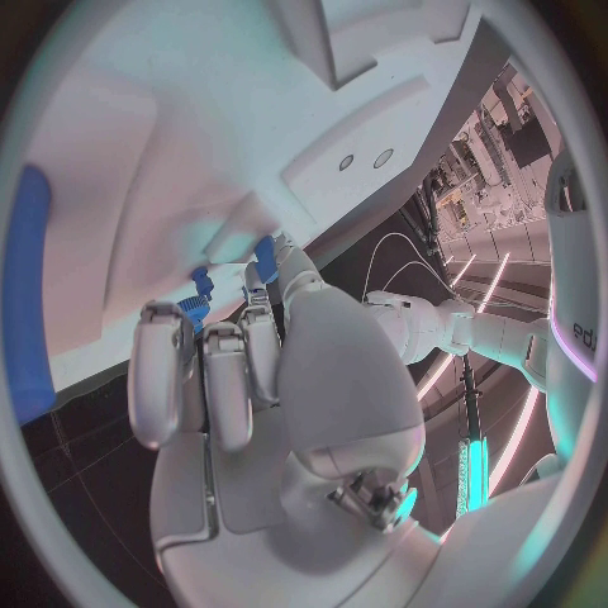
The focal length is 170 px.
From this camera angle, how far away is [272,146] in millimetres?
70

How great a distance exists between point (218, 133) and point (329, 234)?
25.4cm

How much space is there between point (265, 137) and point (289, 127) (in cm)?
1.3

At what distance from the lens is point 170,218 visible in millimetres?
65

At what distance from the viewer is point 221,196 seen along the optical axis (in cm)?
7.8

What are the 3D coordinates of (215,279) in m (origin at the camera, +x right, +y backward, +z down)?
(-0.080, -0.156, -0.019)

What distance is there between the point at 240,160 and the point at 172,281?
0.086 m

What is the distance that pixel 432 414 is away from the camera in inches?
90.39

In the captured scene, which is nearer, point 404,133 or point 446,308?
point 404,133

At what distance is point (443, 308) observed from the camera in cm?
33.1

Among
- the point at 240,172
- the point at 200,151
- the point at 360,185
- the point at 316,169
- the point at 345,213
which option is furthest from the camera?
the point at 345,213

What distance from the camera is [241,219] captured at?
0.320ft

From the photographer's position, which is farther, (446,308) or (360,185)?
(446,308)

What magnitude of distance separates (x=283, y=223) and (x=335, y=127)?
7.4 centimetres

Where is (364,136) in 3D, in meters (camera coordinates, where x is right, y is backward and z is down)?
(0.042, -0.084, -0.085)

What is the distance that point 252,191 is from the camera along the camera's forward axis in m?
0.090

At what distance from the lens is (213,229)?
0.313 ft

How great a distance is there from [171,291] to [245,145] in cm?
10.6

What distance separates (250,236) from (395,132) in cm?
13.1

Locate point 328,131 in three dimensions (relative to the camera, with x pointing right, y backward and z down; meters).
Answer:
(0.018, -0.078, -0.079)

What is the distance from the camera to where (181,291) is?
0.127 m

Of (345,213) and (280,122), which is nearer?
(280,122)

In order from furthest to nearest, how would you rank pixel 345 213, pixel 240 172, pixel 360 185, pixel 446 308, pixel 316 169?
pixel 446 308, pixel 345 213, pixel 360 185, pixel 316 169, pixel 240 172
